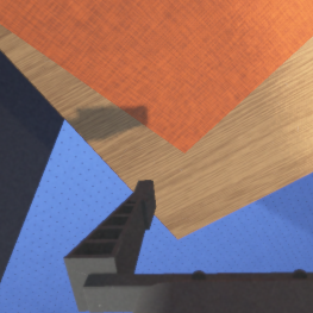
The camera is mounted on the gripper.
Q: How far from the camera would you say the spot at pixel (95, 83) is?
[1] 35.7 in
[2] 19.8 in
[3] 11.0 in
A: 3
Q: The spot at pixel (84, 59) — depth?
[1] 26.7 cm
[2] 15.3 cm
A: 1
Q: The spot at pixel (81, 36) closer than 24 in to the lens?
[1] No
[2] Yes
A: 2
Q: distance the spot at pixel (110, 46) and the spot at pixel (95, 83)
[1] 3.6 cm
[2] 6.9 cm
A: 1
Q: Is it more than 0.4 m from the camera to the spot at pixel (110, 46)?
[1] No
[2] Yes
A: 1
